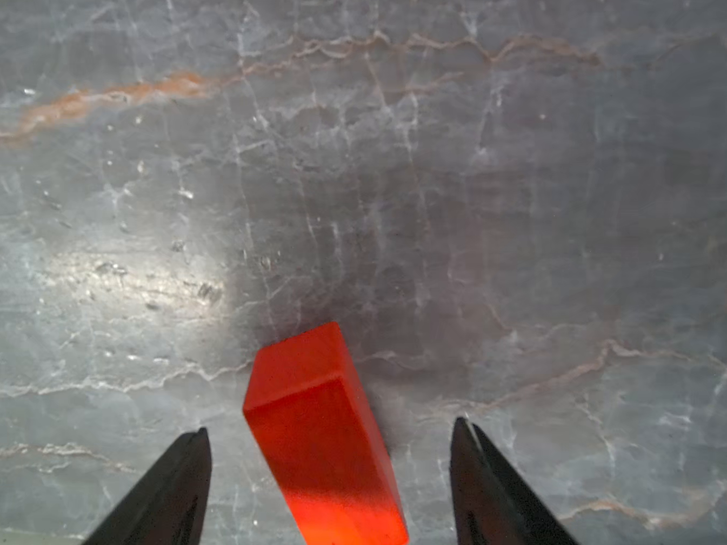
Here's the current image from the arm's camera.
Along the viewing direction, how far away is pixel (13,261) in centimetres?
Pixel (13,261) appears at a camera distance of 10.1 cm.
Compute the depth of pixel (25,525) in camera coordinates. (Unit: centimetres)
Looking through the camera, pixel (25,525) is about 13.0 cm away.
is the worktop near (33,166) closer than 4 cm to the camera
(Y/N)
N
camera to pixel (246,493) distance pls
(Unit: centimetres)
The distance from the camera to pixel (246,493) is 13.9 cm.
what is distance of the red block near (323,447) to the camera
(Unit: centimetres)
The depth of the red block near (323,447) is 9.9 cm.
